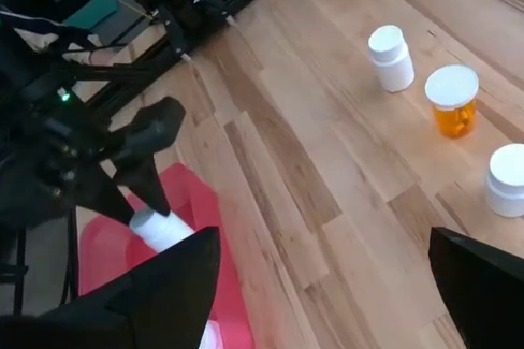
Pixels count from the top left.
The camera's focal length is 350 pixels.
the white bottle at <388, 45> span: 3.0 inches
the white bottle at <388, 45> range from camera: 14.3 inches
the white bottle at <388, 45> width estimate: 1.5 inches
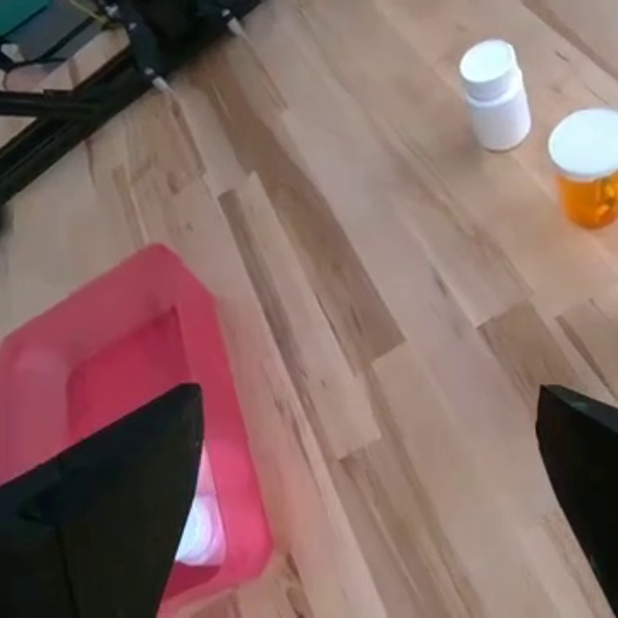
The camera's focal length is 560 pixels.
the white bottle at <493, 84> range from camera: 14.1 inches
